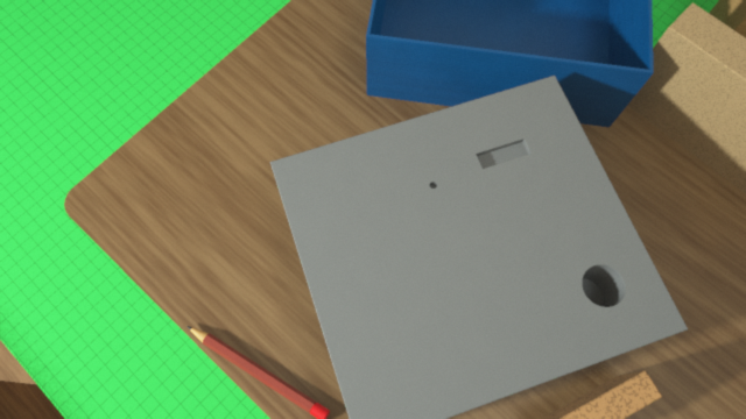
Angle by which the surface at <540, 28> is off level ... 0 degrees
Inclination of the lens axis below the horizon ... 70 degrees
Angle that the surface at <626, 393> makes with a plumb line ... 90 degrees
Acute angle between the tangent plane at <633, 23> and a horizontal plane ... 90 degrees
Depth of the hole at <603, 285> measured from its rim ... 36 mm
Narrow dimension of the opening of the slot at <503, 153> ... 12 mm
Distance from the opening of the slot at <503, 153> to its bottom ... 5 mm
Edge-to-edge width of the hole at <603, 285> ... 26 mm
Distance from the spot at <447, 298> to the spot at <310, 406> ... 126 mm
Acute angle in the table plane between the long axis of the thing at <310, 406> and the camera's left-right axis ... 31 degrees
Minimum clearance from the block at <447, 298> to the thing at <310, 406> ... 14 mm
